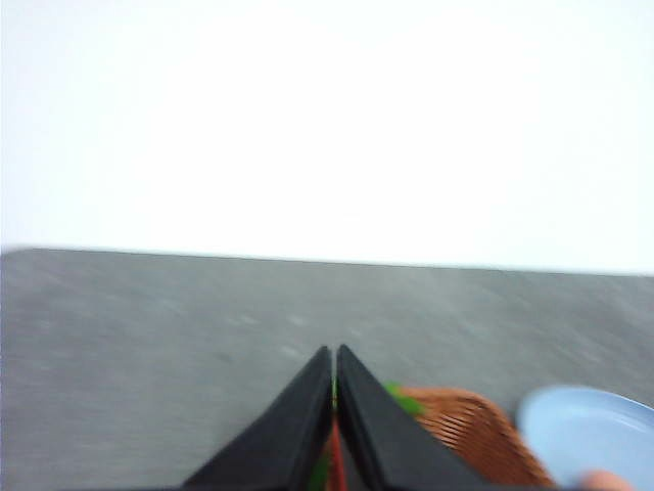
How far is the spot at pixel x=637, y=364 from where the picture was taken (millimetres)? Roughly 665 mm from the viewpoint.
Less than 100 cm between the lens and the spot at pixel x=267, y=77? Yes
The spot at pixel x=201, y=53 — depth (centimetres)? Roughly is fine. It's 67 cm away.
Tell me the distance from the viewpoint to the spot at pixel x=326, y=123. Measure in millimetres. It's roughly 745 mm from the lens.
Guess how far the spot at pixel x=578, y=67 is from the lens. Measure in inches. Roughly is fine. About 31 in.
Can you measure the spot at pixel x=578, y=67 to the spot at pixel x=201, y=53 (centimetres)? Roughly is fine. 61 cm or so.
